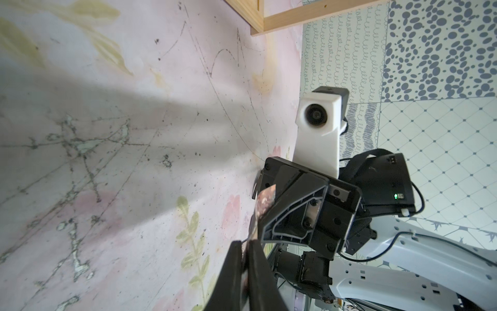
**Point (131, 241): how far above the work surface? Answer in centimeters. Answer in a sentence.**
It's 0.0 cm up.

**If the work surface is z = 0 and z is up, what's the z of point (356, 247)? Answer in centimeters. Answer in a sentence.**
Its height is 17.7 cm.

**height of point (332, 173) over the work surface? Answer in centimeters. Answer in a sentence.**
It's 14.0 cm up.

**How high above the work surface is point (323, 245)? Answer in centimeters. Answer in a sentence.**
It's 13.7 cm up.

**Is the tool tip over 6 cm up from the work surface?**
yes

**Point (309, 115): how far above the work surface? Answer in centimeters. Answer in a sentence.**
It's 11.8 cm up.

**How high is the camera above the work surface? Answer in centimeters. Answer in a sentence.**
It's 14.6 cm up.

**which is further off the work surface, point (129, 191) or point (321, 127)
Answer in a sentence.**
It's point (321, 127).

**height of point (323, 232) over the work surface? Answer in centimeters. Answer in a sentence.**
It's 13.6 cm up.

